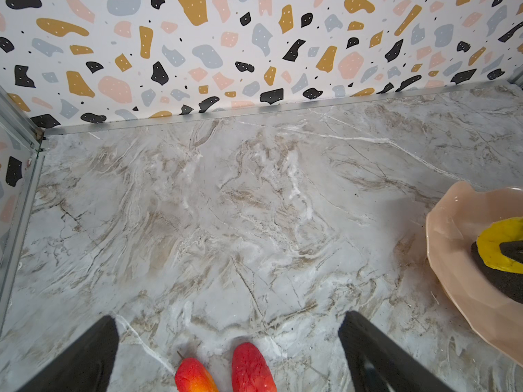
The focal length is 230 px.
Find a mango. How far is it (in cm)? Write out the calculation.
Pixel: (194, 375)
Edges: (175, 374), (210, 374)
Apparent size = 210 - 175 = 35 px
True size: about 4.1 cm
Depth = focal length * true size / apparent size = 230 * 4.1 / 35 = 26.9 cm
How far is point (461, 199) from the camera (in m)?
0.360
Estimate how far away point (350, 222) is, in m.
0.394
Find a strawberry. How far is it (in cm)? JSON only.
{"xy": [253, 368], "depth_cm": 26.8}
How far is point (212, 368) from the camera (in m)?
0.298
